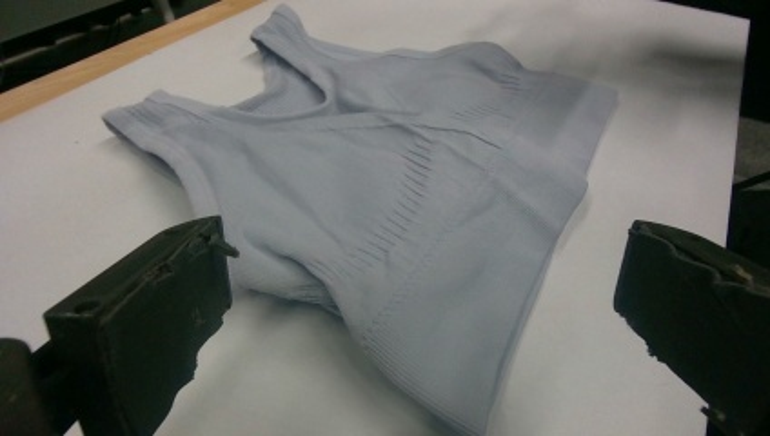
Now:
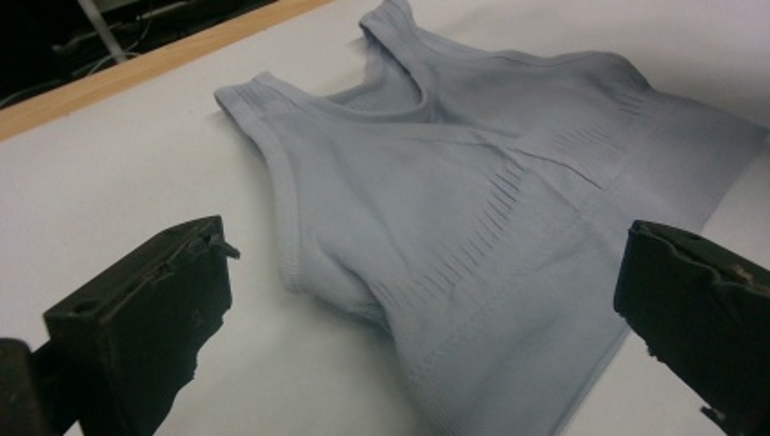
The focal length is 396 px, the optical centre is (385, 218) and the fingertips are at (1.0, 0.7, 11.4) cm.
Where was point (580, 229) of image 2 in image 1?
[489, 185]
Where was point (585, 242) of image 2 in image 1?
[496, 195]
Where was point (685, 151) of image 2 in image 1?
[561, 114]
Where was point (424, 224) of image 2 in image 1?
[348, 203]
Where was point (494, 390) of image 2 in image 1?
[443, 337]
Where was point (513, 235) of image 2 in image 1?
[432, 199]
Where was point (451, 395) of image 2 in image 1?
[404, 348]
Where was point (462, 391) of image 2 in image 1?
[413, 343]
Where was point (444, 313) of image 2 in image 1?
[383, 277]
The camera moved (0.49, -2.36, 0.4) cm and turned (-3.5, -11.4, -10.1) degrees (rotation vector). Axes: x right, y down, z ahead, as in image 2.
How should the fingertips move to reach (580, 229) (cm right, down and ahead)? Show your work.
In image 1: (489, 185)
Lens distortion: small
With the camera's turn undone = (489, 185) rotated by (3.5, 11.4, 10.1) degrees = (587, 185)
Disparity in y = 185 - 229 = -44 px
Pixels from centre = 185 - 218 = -33 px
Depth = (focal length * move down - pixels from centre * move ahead) / disparity = (396 * (-2.36) - (-33) * 0.4) / (-44) = (-934.56 - (-13.2)) / (-44) = -921.36 / (-44) = 20.9 cm
Right of the camera = (x - centre x) * depth / focal length = (580 - 385) * 20.9 / 396 = 10.3 cm
Down from the camera = (y - centre y) * depth / focal length = (229 - 218) * 20.9 / 396 = 0.6 cm
Offset = (right, down, depth) - fingertips = (10.3, 0.6, 20.9) - (1.0, 0.7, 11.4) = (9.3, -0.1, 9.5) cm
Between the fingers? no
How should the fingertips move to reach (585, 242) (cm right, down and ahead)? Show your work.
In image 1: (496, 195)
Lens distortion: small
With the camera's turn undone = (496, 195) rotated by (3.5, 11.4, 10.1) degrees = (592, 197)
Disparity in y = 197 - 242 = -45 px
Pixels from centre = 197 - 218 = -21 px
Depth = (focal length * move down - pixels from centre * move ahead) / disparity = (396 * (-2.36) - (-21) * 0.4) / (-45) = (-934.56 - (-8.4)) / (-45) = -926.16 / (-45) = 20.6 cm
Right of the camera = (x - centre x) * depth / focal length = (585 - 385) * 20.6 / 396 = 10.4 cm
Down from the camera = (y - centre y) * depth / focal length = (242 - 218) * 20.6 / 396 = 1.2 cm
Offset = (right, down, depth) - fingertips = (10.4, 1.2, 20.6) - (1.0, 0.7, 11.4) = (9.4, 0.5, 9.2) cm
Between the fingers? no
